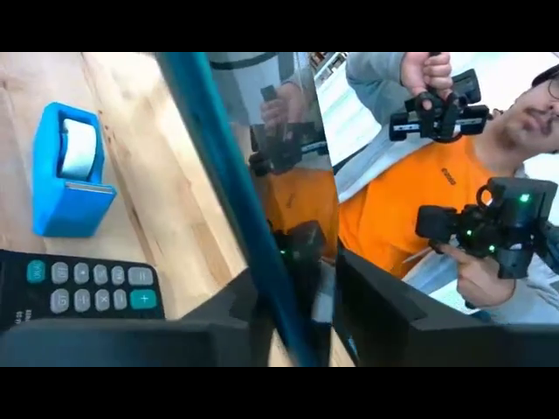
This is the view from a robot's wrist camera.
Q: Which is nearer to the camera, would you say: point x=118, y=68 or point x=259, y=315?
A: point x=259, y=315
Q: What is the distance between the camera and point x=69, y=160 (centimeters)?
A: around 24.3 centimeters
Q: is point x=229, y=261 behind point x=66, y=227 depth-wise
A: yes
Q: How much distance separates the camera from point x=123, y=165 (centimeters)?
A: around 34.1 centimeters
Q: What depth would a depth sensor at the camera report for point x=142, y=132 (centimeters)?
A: around 39.8 centimeters
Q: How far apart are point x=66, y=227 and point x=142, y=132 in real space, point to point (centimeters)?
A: around 20.3 centimeters
